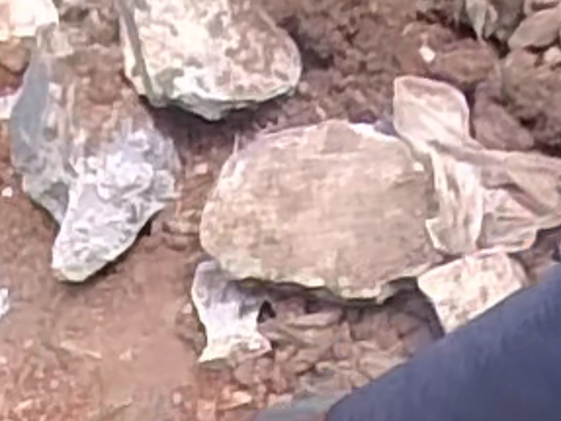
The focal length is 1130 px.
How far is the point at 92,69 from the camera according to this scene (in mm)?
1044

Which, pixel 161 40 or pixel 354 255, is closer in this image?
pixel 354 255

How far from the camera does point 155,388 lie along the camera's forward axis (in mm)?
990

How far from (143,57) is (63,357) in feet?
0.942

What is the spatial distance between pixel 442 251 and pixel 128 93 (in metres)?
0.325

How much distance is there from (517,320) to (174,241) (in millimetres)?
747

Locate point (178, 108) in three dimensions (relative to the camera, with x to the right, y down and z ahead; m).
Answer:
(-0.092, -0.091, 1.017)

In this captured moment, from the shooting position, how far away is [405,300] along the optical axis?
931 mm

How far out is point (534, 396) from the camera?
29.4 cm

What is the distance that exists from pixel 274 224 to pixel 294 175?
44 mm

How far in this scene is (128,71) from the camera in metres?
1.032

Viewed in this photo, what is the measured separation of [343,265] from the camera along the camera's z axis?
90.2 centimetres

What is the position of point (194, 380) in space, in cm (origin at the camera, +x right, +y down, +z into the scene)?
(-7.5, 14.7, 96.7)

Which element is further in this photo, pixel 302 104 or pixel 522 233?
pixel 302 104

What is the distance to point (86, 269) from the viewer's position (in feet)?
3.357

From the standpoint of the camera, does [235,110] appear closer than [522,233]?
No

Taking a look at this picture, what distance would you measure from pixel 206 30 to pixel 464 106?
0.791 feet

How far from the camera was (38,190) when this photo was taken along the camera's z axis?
3.539 ft

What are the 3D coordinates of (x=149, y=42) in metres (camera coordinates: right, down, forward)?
(-0.116, -0.149, 1.004)

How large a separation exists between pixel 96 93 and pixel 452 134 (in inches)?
12.70

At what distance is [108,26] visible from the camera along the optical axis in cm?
108.5
